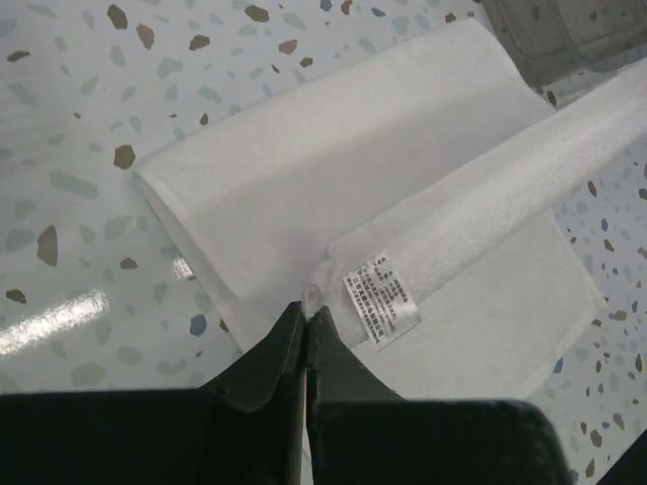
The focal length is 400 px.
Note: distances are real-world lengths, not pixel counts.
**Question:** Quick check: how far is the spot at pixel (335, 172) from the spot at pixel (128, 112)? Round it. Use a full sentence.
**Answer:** The distance from the spot at pixel (335, 172) to the spot at pixel (128, 112) is 17 cm.

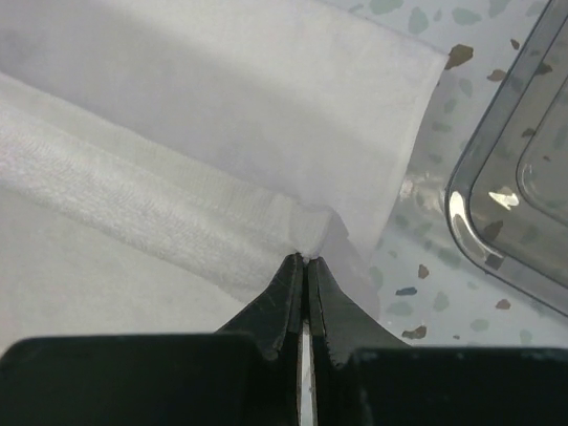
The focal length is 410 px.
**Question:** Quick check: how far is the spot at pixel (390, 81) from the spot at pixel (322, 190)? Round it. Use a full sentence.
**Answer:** The distance from the spot at pixel (390, 81) to the spot at pixel (322, 190) is 9 cm.

